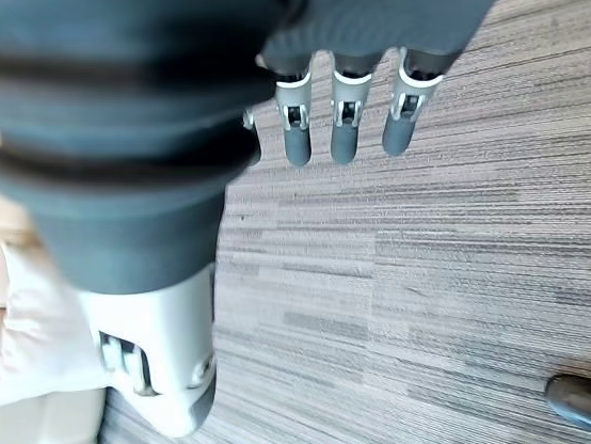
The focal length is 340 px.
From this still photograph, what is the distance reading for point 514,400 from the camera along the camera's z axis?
1.715ft

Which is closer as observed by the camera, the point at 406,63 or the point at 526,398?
the point at 406,63

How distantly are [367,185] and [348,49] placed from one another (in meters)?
0.63

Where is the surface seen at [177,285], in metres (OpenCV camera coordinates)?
(-0.027, 0.015, 0.077)

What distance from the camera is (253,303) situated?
31.51 inches

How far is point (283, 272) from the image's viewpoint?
2.525 feet

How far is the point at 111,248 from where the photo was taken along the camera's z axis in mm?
62

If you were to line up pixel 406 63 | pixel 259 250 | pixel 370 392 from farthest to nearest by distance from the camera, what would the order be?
pixel 259 250, pixel 370 392, pixel 406 63

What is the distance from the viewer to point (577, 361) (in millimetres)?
495

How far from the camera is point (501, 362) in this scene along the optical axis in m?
0.54

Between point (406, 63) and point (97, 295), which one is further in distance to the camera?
point (406, 63)

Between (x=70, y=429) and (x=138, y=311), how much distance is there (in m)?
1.19

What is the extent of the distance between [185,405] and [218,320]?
2.576 feet

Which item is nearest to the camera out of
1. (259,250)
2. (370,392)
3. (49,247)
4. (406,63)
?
(49,247)

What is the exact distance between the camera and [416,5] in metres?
0.07

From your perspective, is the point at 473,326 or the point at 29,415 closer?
the point at 473,326

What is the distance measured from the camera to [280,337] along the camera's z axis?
2.456 feet

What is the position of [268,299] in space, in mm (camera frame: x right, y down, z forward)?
(-63, 180, 779)

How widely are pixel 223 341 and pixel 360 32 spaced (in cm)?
85.0

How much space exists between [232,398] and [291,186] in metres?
0.53

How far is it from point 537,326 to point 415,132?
0.38m

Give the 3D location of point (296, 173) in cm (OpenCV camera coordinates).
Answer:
(0.2, -11.5, 79.3)

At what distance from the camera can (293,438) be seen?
699 mm
